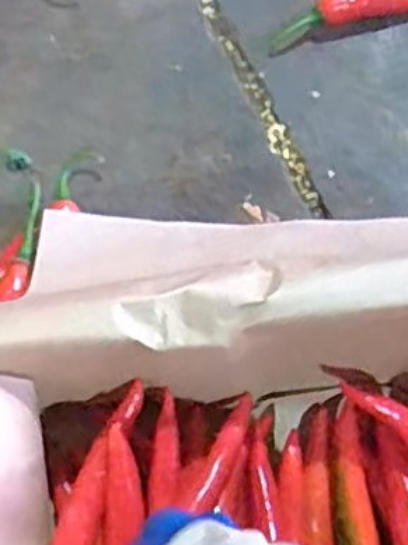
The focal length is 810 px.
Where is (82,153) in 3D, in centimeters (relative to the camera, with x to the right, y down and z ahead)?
(-7.4, -7.2, 48.6)

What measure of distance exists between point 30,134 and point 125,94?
0.063 m

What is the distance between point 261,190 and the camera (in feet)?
1.570

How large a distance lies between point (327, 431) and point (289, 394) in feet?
0.086

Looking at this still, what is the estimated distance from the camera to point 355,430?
15.49 inches

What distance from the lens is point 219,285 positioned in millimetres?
323

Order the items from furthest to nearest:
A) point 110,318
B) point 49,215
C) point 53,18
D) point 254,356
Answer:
point 53,18, point 49,215, point 254,356, point 110,318

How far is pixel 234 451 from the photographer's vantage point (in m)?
0.372

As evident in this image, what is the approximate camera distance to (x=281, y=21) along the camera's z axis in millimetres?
508

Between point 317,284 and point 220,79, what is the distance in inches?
8.96

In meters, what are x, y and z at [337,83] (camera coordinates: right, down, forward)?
(0.083, -0.117, 0.493)

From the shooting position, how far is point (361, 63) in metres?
0.495

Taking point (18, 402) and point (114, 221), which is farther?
point (114, 221)

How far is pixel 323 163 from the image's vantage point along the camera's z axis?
0.481m

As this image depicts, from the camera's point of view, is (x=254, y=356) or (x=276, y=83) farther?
(x=276, y=83)

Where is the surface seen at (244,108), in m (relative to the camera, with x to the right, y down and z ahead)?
(0.025, -0.102, 0.495)

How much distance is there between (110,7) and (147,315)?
0.903 ft

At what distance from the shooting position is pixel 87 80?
0.503m

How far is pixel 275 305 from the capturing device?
0.315 m

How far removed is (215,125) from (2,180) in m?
0.133

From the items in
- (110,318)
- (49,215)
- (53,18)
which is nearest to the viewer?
(110,318)

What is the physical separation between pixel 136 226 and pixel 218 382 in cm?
12.6
